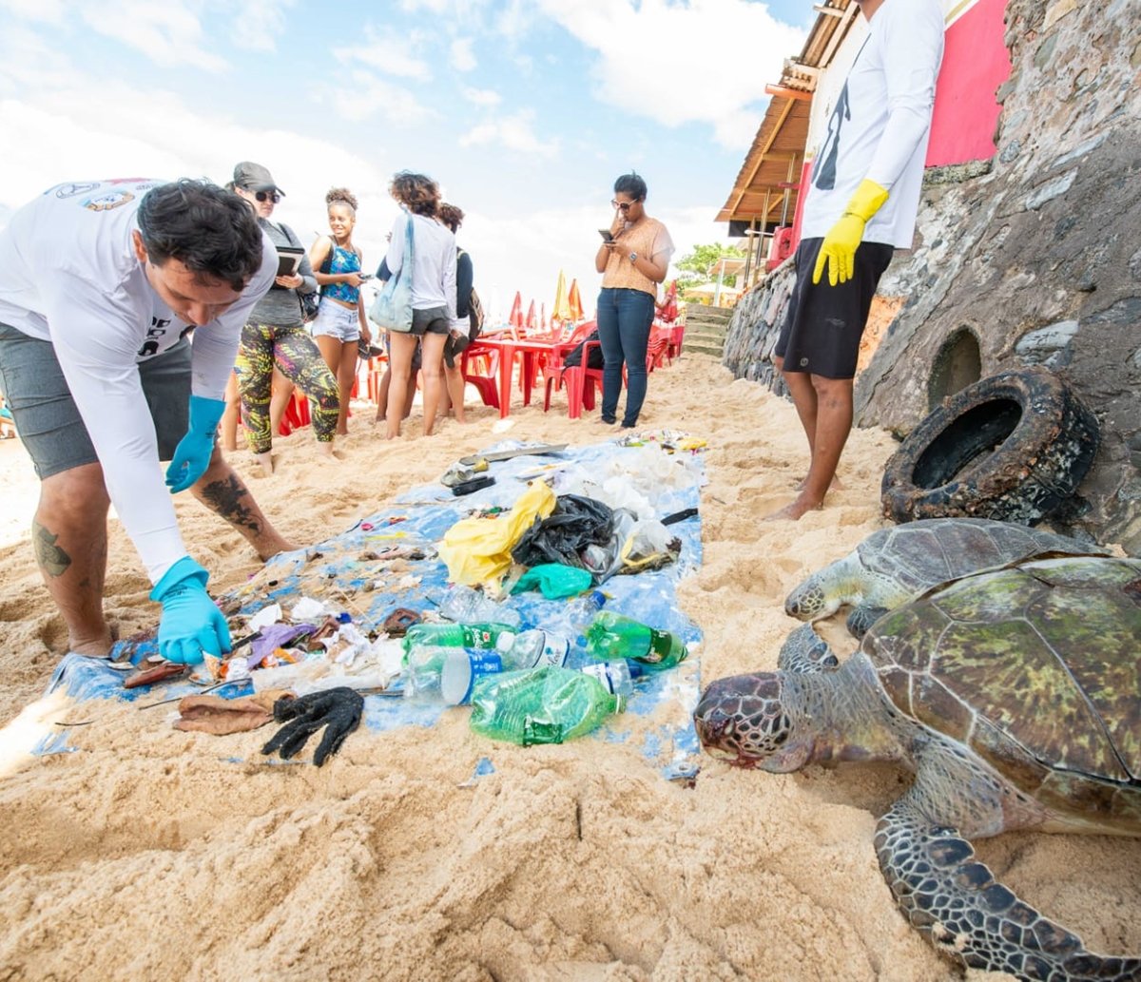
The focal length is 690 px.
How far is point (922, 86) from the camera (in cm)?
166.6
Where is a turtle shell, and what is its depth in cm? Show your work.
Location: (954, 549)
Edge pixels: (860, 557), (1093, 546)
Size in pixels = √((1093 − 860)² + (557 − 546)²) = 233 px
Actual size ≈ 45.3 cm
Depth = focal length × actual size ÷ size in pixels = 690 × 45.3 ÷ 233 = 134.2 cm
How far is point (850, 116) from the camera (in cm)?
183.7
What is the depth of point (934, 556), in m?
1.335
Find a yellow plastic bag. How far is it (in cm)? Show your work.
Location: (492, 538)
Edge pixels: (447, 574), (551, 491)
Size in pixels = √((551 − 447)² + (574 − 491)²) = 133 px
Actual size ≈ 32.9 cm
Depth = focal length × actual size ÷ size in pixels = 690 × 32.9 ÷ 133 = 170.7 cm
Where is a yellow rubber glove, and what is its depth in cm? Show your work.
Location: (849, 234)
Edge pixels: (818, 281), (875, 182)
Size in pixels = √((875 − 818)² + (281 − 182)²) = 114 px
Actual size ≈ 28.2 cm
Depth = focal length × actual size ÷ size in pixels = 690 × 28.2 ÷ 114 = 170.7 cm
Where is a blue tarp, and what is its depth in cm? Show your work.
Location: (429, 583)
Edge pixels: (59, 665), (675, 601)
Size in pixels = √((675 − 59)² + (665 − 601)²) = 619 px
Actual size ≈ 148.8 cm
Depth = focal length × actual size ÷ size in pixels = 690 × 148.8 ÷ 619 = 165.9 cm
